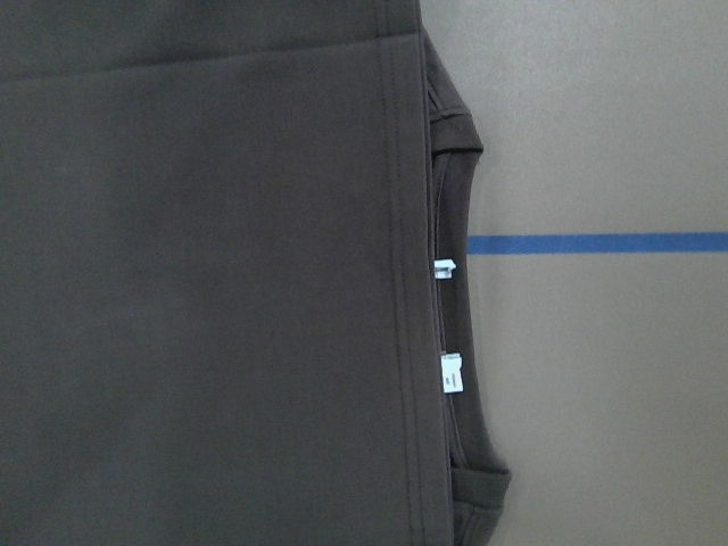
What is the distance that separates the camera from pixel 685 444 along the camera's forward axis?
0.873 feet

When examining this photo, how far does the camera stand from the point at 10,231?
0.942ft

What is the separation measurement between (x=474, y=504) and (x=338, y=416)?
0.082m

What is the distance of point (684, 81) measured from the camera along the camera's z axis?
0.266 meters

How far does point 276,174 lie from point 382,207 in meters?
0.059

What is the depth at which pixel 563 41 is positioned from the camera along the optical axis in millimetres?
270

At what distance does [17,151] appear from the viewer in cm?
28.7

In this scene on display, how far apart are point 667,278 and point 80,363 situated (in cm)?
31.1

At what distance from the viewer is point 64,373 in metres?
0.285

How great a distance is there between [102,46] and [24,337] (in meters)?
0.164

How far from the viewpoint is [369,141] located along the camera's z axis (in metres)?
0.272

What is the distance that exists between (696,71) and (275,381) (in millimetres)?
268

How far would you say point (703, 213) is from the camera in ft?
0.870

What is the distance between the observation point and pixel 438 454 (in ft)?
0.883

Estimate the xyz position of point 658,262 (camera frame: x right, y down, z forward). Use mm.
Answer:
(148, -5, 267)

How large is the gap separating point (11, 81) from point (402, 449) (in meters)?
0.290

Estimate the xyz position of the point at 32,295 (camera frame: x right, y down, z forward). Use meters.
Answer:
(-0.182, 0.013, 0.286)

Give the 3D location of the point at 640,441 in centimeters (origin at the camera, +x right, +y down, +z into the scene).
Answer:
(14.0, 8.7, 26.7)
